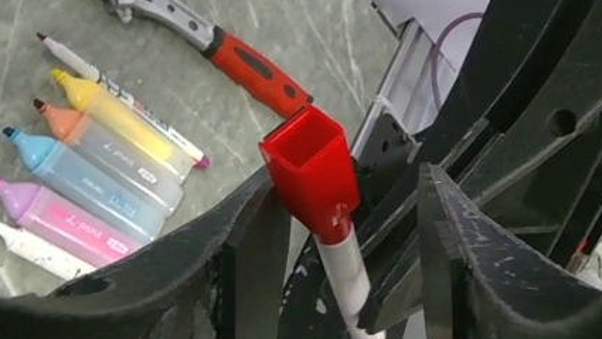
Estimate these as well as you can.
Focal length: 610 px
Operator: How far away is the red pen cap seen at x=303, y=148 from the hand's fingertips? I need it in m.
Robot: 0.037 m
